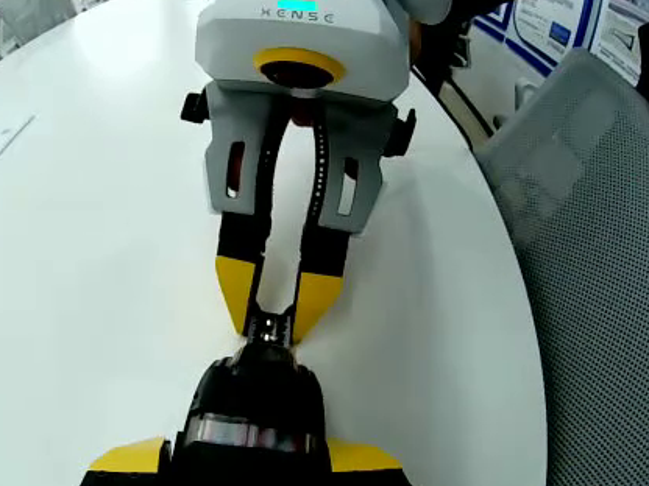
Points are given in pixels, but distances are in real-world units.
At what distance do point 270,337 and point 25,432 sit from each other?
0.550ft

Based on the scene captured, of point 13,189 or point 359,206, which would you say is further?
point 13,189

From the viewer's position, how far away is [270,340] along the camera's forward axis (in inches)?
6.73

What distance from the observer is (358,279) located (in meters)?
0.219

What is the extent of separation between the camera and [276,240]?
228 millimetres

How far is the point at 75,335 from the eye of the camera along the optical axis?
15.8 cm

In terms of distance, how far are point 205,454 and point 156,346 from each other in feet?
0.387

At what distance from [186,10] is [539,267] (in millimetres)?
995

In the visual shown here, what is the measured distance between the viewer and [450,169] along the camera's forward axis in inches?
12.79

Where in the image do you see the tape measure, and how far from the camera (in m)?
(247, 454), 0.071 m

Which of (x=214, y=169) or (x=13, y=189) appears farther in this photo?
(x=13, y=189)

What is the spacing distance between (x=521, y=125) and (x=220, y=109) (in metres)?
0.323

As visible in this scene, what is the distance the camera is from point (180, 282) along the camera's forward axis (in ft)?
0.640

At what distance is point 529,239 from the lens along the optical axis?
0.287m

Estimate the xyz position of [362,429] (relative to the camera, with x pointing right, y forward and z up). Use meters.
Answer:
(0.025, 0.159, -0.100)

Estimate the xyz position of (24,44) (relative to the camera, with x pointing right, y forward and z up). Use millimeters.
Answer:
(-1042, 676, 821)

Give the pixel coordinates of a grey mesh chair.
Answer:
[638, 323]

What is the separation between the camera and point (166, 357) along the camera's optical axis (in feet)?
0.537
